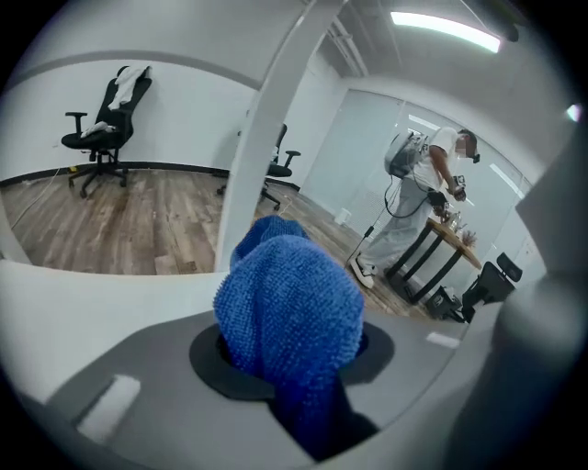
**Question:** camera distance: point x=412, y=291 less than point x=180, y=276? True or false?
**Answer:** false

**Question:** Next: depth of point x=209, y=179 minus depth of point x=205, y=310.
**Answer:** 1.43 m

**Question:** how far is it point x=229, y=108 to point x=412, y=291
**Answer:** 3.22 m

